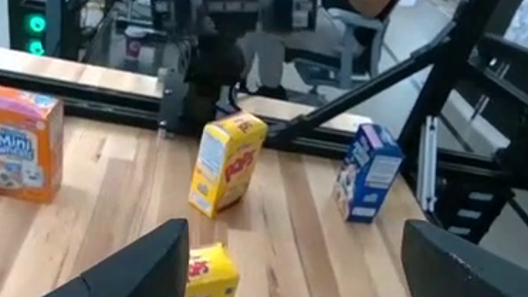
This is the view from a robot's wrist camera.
The gap between the jaw tips and the orange box near <22, 115> is about 450 millimeters.
Moving straight along its axis, the tool tip reaches the level of the yellow cereal box near <233, 138> after 413 millimeters.
To reach the yellow cereal box near <233, 138>, the hand has to go left.
